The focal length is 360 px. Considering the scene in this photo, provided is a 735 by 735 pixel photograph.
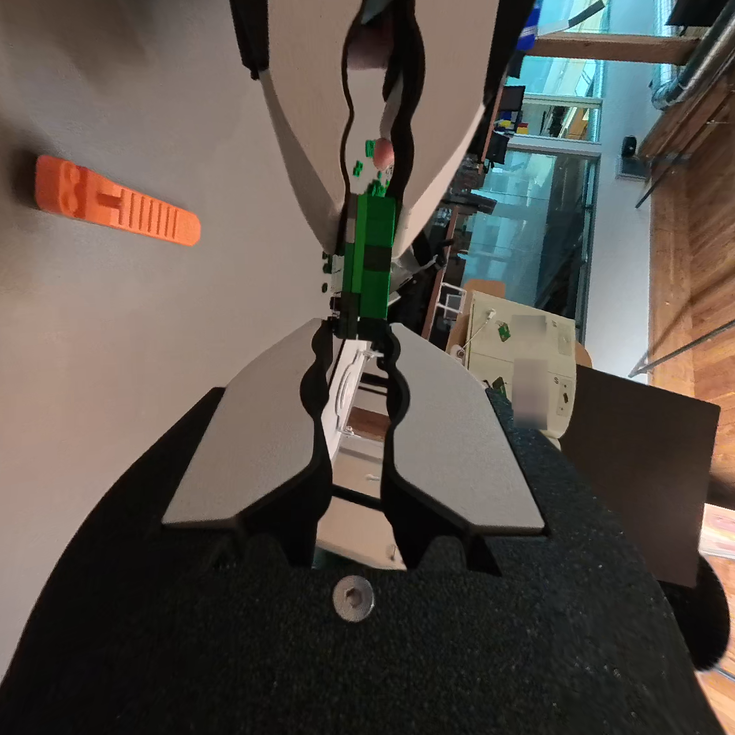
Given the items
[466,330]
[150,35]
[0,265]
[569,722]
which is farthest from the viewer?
[466,330]

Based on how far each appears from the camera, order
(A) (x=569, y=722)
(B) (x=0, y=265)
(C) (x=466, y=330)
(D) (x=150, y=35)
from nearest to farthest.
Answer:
(A) (x=569, y=722) → (B) (x=0, y=265) → (D) (x=150, y=35) → (C) (x=466, y=330)

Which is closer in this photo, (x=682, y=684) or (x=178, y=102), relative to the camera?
(x=682, y=684)

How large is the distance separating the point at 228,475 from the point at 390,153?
0.452 feet

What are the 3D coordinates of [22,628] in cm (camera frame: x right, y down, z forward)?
(-13.5, 10.1, 13.9)

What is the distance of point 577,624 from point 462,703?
0.019m

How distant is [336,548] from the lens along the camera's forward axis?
11.953 feet

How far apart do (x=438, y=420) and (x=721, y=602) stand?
1814mm

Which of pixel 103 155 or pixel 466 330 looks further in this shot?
pixel 466 330

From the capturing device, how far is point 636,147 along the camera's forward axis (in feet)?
15.841

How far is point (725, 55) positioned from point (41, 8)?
5.707 m

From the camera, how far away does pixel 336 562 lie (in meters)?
3.762

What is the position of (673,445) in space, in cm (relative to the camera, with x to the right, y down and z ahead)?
(47.7, 11.9, 57.7)

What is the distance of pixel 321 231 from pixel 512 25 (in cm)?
8.3

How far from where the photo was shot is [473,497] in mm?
69

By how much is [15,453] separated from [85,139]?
0.109 metres

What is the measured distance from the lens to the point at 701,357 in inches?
147.65

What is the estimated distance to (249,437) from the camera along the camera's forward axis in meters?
0.079

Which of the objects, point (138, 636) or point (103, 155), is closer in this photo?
point (138, 636)

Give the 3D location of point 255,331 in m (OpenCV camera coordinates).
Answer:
(-0.083, -0.027, 0.257)

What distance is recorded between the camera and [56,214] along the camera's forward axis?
0.363 ft

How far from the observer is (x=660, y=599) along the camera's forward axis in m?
0.056

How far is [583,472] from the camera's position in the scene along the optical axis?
554 millimetres
